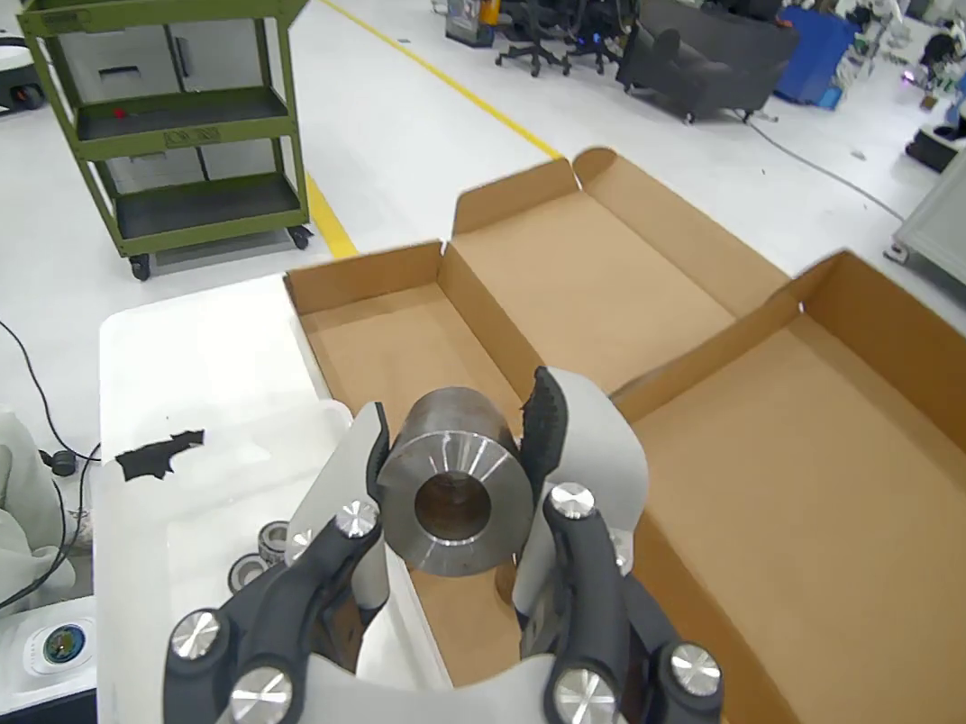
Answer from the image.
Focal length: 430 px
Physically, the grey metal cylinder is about 5 cm in length.
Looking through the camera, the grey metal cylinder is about 11 cm away.
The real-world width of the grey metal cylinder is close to 3 cm.
